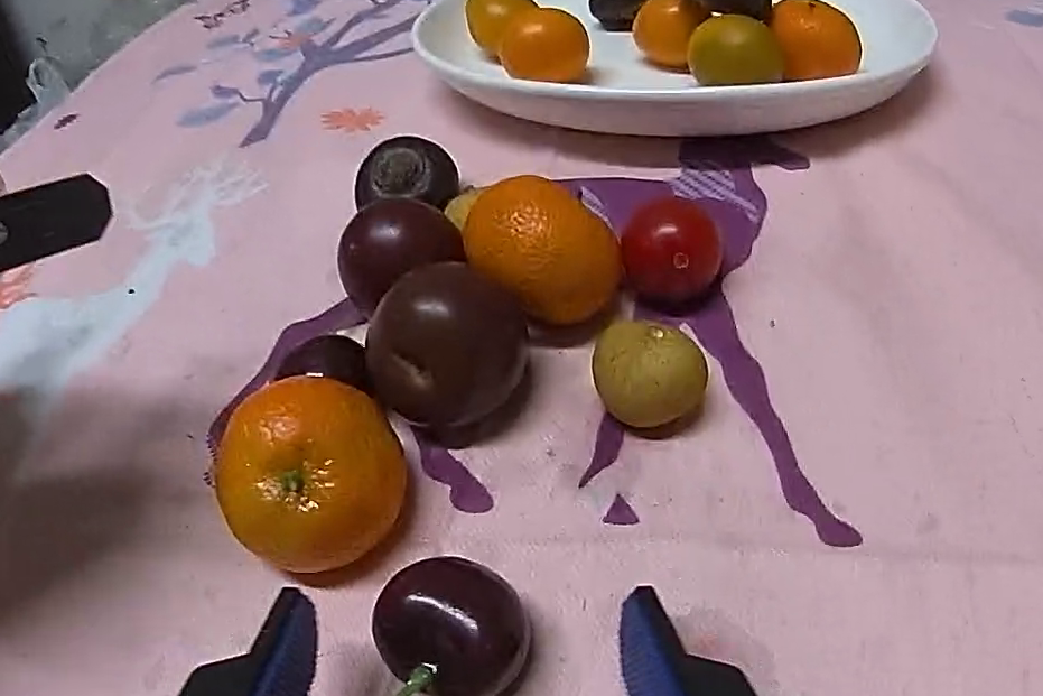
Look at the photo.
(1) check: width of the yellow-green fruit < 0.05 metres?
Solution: yes
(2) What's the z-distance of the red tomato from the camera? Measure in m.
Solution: I'd say 0.172 metres.
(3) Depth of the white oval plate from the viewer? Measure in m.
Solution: That's 0.247 metres.
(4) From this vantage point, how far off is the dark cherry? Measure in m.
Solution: Around 0.118 metres.
